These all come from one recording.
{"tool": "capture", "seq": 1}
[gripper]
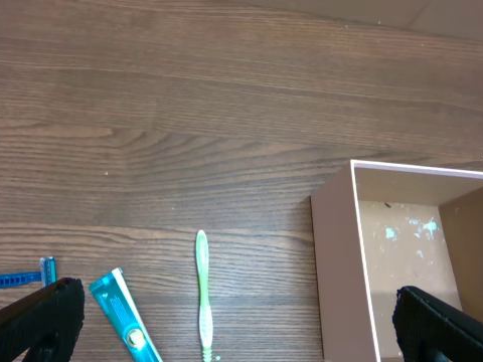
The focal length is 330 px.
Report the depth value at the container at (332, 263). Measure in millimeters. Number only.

337

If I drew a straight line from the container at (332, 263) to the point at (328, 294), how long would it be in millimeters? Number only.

34

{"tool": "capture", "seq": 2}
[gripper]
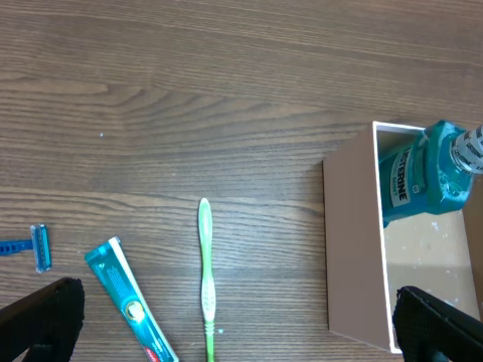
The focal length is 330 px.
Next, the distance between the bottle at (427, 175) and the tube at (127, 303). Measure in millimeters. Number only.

274

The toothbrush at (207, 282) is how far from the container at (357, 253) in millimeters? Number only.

140

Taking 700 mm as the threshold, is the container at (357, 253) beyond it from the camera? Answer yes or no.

No

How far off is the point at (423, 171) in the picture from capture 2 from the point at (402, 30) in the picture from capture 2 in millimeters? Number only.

311

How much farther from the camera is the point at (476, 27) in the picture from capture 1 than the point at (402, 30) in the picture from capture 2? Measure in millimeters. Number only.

103

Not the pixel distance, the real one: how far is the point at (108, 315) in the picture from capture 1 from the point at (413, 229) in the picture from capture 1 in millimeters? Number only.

373

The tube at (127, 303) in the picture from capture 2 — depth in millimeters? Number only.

287

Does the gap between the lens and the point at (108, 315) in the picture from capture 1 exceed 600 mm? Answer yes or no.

No

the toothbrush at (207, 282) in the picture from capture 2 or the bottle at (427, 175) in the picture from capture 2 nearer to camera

bottle

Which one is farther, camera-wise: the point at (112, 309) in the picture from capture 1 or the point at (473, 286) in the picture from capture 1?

point at (473, 286) in the picture from capture 1

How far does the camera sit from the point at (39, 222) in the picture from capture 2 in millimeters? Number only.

305

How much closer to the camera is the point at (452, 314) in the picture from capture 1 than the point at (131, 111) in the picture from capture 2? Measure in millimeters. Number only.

281

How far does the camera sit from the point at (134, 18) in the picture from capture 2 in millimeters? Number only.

390

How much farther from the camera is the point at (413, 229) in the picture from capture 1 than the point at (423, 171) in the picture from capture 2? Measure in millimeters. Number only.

161

